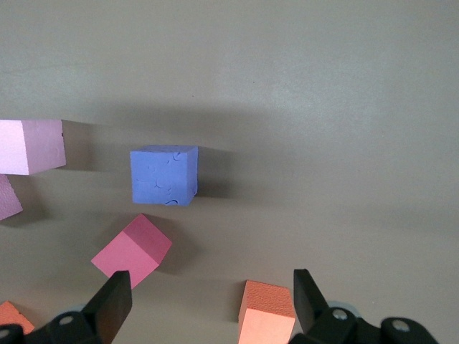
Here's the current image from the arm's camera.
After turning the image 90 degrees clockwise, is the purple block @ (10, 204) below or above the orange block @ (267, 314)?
Above.
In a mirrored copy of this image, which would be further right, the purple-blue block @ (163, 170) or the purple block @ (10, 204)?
The purple block.
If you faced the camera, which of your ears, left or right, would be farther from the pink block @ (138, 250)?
Left.
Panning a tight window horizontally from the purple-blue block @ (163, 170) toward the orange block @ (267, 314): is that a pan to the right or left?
Right.
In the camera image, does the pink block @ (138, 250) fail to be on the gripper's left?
No.
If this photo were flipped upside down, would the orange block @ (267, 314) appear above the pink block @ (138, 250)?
Yes.
